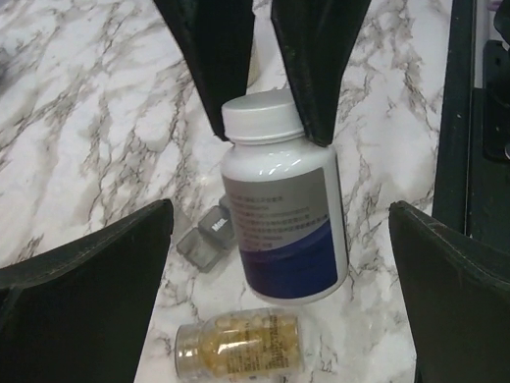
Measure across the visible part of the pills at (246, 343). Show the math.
Physical size ≈ 9.5 cm
Edges: (174, 352), (299, 338)
Apparent size = √((299 - 174)² + (352 - 338)²) = 126 px
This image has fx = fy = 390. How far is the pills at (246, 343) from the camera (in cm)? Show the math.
Depth = focal length · physical size / apparent size = 390 · 9.5 / 126 = 29.4 cm
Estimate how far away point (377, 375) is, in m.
0.307
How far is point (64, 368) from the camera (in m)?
0.083
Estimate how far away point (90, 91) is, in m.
0.504
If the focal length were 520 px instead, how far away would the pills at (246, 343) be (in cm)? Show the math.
Depth = focal length · physical size / apparent size = 520 · 9.5 / 126 = 39.2 cm
